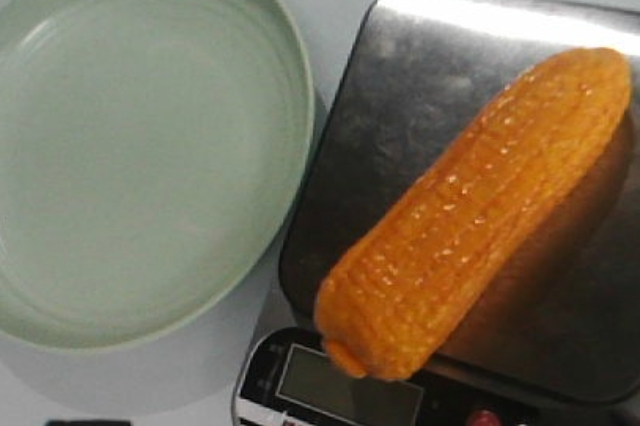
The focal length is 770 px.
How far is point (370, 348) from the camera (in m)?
0.240
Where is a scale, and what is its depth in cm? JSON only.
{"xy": [568, 332], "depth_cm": 25.7}
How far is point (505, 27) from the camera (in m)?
0.289
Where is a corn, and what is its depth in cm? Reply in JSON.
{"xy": [401, 290], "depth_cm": 23.8}
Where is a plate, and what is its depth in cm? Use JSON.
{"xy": [121, 137], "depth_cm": 36.5}
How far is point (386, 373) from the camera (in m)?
0.245
